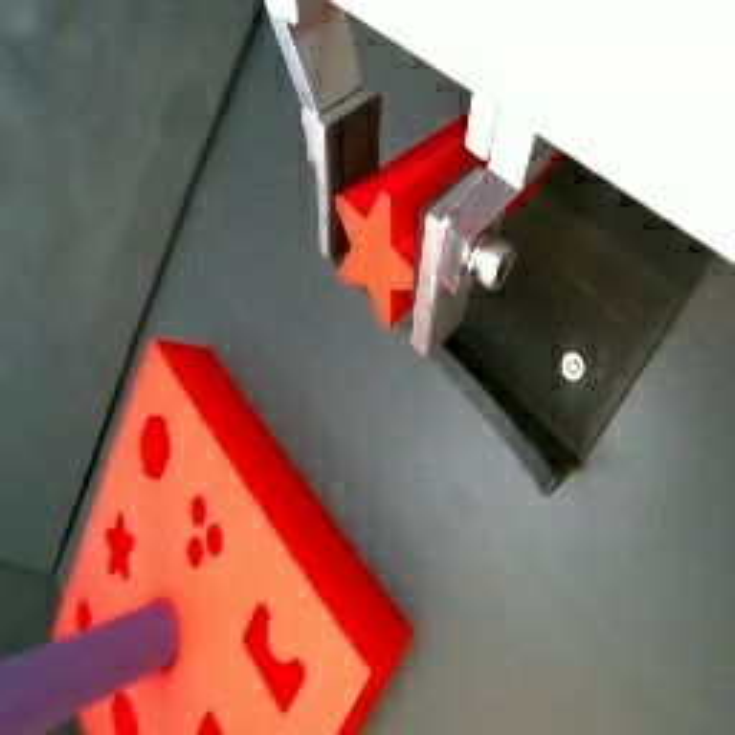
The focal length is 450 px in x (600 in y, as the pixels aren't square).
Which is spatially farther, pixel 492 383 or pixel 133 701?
pixel 133 701

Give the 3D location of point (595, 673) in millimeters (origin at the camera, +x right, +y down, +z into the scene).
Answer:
(111, 107, 209)

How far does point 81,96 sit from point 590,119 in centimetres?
39.4

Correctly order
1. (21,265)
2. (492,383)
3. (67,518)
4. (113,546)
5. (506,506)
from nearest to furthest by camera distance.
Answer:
1. (492,383)
2. (506,506)
3. (113,546)
4. (21,265)
5. (67,518)

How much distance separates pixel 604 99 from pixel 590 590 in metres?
0.196

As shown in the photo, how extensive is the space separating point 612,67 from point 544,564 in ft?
0.654

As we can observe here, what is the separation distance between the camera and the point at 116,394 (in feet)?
1.430

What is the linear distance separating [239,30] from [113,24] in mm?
92

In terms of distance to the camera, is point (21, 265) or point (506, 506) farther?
point (21, 265)

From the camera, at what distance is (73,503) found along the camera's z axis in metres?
0.457

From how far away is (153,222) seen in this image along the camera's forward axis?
0.382 metres

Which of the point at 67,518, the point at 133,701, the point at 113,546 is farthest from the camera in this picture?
the point at 67,518

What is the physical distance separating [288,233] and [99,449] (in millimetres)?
279

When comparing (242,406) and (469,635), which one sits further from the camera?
(242,406)

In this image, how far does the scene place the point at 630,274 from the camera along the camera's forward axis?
20.3cm

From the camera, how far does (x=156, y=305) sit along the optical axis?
406 mm

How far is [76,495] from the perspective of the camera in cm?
45.4

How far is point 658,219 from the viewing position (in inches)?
7.40

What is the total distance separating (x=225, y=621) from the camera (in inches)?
10.67

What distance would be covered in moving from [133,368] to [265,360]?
0.169 m

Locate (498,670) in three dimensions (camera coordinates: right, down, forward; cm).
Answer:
(7.3, 11.7, 23.3)

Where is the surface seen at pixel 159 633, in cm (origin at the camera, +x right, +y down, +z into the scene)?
(-12.8, 12.6, 28.6)

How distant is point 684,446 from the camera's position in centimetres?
19.5
